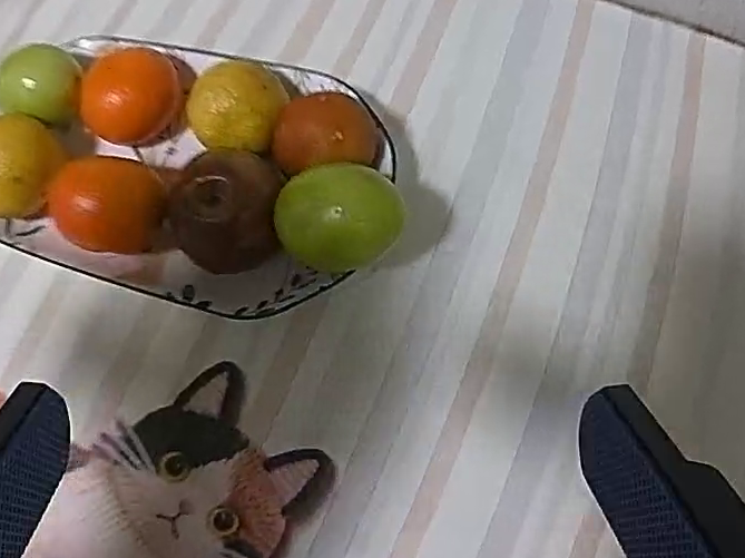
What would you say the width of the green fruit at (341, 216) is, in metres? 0.060
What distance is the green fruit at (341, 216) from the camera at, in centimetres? 31.3
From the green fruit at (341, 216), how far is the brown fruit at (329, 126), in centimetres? 5.7
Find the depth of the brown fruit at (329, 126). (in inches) 13.7
